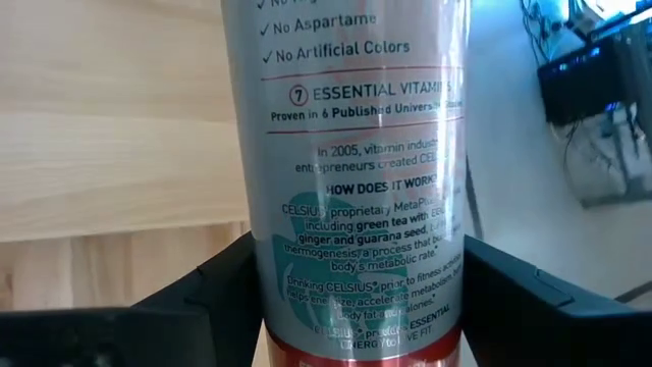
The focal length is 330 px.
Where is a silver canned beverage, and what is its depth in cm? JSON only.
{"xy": [357, 153], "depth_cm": 6.7}
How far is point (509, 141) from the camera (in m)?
2.275
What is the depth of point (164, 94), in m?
0.277
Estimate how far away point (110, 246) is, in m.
0.276
